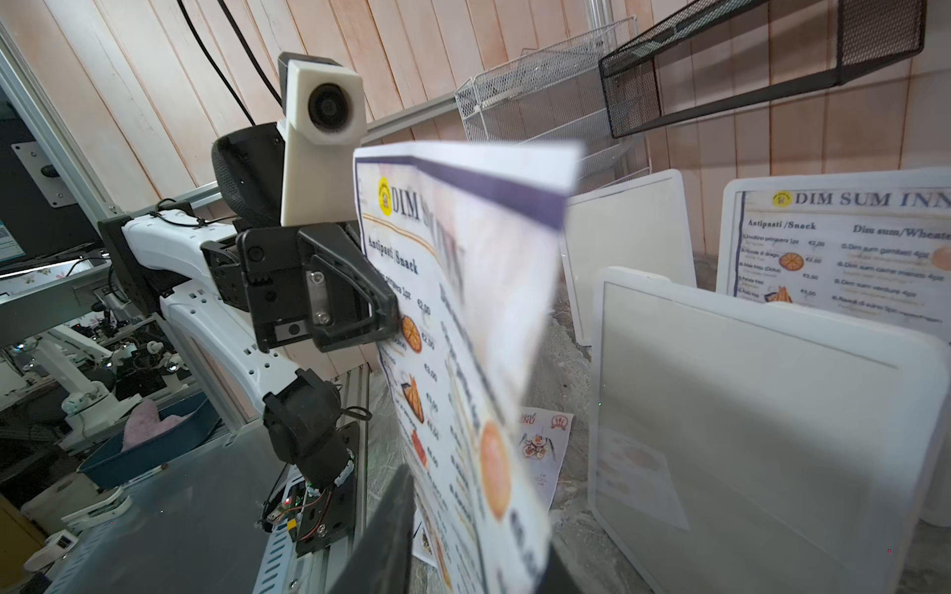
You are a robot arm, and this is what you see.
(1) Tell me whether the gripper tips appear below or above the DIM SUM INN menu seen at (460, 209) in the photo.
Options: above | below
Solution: below
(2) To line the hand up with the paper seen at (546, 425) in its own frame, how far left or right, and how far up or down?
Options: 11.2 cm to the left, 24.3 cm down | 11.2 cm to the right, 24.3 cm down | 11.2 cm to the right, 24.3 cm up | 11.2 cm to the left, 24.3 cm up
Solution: 11.2 cm to the right, 24.3 cm down
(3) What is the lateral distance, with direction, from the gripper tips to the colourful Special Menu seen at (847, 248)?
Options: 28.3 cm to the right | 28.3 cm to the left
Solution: 28.3 cm to the right
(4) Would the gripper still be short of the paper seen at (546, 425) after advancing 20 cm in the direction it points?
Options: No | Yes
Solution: Yes
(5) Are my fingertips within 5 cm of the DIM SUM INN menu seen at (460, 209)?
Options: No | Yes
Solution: No
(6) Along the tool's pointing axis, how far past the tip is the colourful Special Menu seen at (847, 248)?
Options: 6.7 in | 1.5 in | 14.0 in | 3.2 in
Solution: 6.7 in
